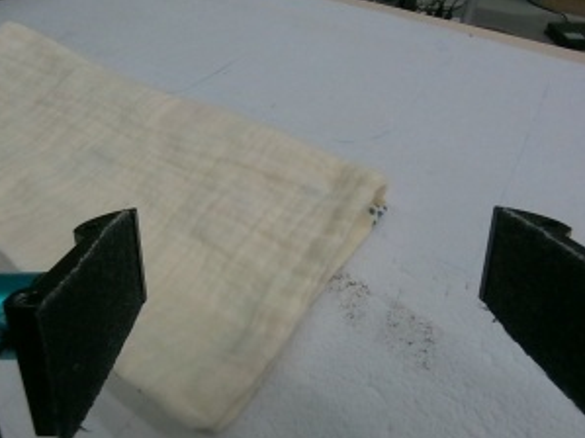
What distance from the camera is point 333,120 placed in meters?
0.272

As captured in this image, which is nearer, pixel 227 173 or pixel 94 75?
pixel 227 173

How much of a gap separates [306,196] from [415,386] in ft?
0.332

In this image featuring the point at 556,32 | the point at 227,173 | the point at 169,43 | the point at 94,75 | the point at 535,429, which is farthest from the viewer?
the point at 556,32

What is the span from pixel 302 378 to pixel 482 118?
0.211m

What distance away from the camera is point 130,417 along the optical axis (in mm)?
142

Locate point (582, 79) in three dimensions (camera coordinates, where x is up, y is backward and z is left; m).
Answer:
(0.102, -0.321, -0.211)

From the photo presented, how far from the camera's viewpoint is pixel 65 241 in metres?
0.191

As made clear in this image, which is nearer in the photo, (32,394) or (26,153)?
(32,394)

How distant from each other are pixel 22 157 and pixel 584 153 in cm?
32.7

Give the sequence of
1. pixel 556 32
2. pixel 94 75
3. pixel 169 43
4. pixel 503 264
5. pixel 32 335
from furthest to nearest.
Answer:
pixel 556 32, pixel 169 43, pixel 94 75, pixel 503 264, pixel 32 335

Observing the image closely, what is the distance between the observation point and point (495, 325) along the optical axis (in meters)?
0.175

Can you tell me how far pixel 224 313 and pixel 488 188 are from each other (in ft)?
0.511

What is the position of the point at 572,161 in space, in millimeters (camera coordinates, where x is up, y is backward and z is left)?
(33, -252, -160)

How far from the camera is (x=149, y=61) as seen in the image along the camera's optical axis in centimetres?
31.6

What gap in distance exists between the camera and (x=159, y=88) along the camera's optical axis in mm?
290

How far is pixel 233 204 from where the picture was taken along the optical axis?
214 millimetres

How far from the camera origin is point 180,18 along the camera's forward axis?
1.227 feet

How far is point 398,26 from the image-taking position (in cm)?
37.4

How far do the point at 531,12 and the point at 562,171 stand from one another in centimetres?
230.9

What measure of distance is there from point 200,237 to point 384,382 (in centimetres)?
10.1

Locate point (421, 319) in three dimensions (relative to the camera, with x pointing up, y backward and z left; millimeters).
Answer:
(-41, -175, -52)

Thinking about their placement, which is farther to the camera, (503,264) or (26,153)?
(26,153)
